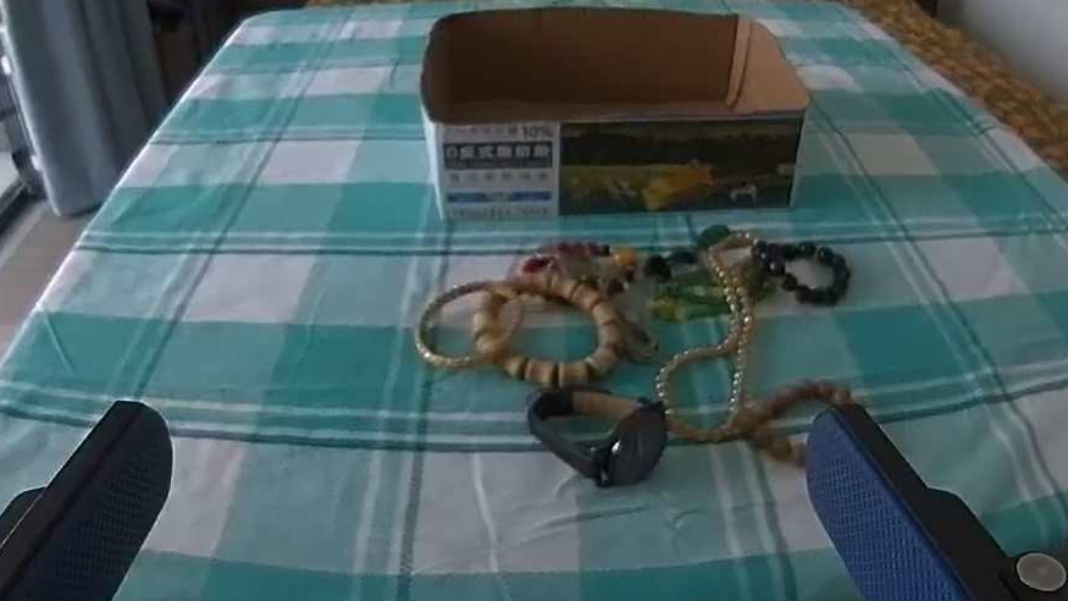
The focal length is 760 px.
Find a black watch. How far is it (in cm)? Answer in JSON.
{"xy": [625, 457], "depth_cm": 34.0}
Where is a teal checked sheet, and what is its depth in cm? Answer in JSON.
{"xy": [368, 529], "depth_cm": 33.3}
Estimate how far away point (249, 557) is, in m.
0.32
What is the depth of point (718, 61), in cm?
70.1
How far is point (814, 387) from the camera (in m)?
0.39
